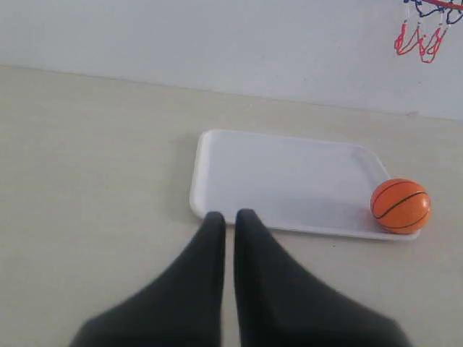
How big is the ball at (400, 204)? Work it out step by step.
Real size ≈ 5.8 cm
Edges: (400, 178), (400, 233)
Size in pixels = 233 - 178 = 55 px
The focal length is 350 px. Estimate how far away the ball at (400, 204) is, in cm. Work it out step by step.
Distance = focal length × real size / size in pixels = 350 × 5.8 / 55 = 36.9 cm
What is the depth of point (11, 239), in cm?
33.5
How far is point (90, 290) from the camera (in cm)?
30.0
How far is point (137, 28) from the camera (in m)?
0.63
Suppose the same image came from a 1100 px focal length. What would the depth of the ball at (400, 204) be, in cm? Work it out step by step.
Distance = focal length × real size / size in pixels = 1100 × 5.8 / 55 = 116.0 cm
